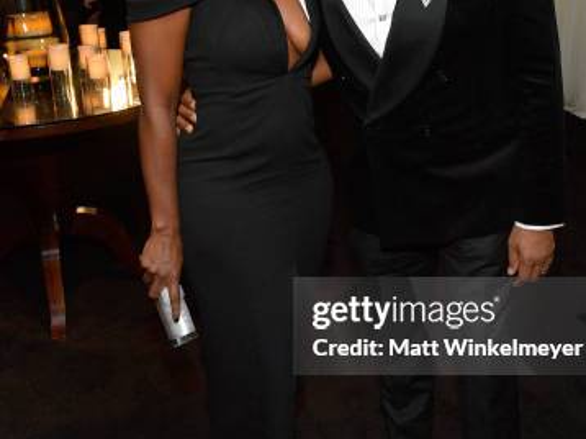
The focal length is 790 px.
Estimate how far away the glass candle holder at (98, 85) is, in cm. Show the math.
Opposite edges: (97, 51), (97, 113)
Actual span ≈ 23.5 cm
Span in the image = 113 - 51 = 62 px
Distance = focal length · actual span / span in the image = 790 · 23.5 / 62 = 299.4 cm
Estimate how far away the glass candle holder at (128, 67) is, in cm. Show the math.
Opposite edges: (123, 31), (134, 104)
Actual span ≈ 30.5 cm
Span in the image = √((134 - 123)² + (104 - 31)²) = 74 px
Distance = focal length · actual span / span in the image = 790 · 30.5 / 74 = 325.6 cm
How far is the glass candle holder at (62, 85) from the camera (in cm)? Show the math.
Opposite edges: (57, 42), (67, 118)
Actual span ≈ 27.6 cm
Span in the image = √((67 - 57)² + (118 - 42)²) = 77 px
Distance = focal length · actual span / span in the image = 790 · 27.6 / 77 = 283.2 cm
